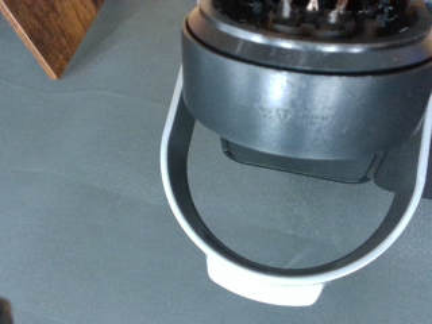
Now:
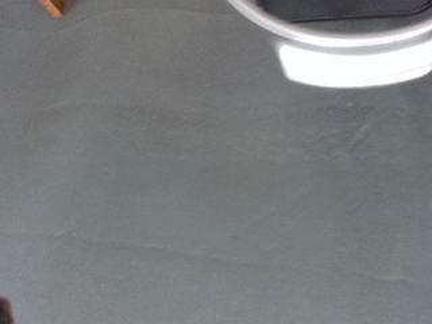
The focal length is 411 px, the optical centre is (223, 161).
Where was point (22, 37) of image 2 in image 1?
[16, 91]
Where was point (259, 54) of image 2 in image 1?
[226, 164]
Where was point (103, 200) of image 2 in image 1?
[52, 276]
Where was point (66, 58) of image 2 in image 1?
[52, 125]
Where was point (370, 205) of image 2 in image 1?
out of view
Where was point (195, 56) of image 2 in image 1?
hidden
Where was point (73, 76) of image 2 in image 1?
[54, 144]
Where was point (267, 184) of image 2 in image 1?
[205, 292]
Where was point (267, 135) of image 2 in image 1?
hidden
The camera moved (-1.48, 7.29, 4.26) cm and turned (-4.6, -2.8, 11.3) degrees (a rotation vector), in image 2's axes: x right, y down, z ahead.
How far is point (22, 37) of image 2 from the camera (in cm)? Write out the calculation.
In image 1: (16, 91)
Lens distortion: small
Corrected for the turn = (16, 91) rotated by (4.6, 2.8, -11.3) degrees = (25, 99)
Parallax in y = 99 - 37 = 62 px
Pixels from centre = 99 - 161 = -62 px
Depth = (focal length × move down - pixels from centre × move ahead) / parallax = (411 × 7.29 - (-62) × 4.26) / 62 = (2996.19 - (-264.12)) / 62 = 3260.31 / 62 = 52.6 cm
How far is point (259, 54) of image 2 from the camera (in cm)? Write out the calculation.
In image 1: (226, 164)
Lens distortion: small
Corrected for the turn = (226, 164) rotated by (4.6, 2.8, -11.3) degrees = (243, 129)
Parallax in y = 129 - 54 = 75 px
Pixels from centre = 129 - 161 = -32 px
Depth = (focal length × move down - pixels from centre × move ahead) / parallax = (411 × 7.29 - (-32) × 4.26) / 75 = (2996.19 - (-136.32)) / 75 = 3132.51 / 75 = 41.8 cm
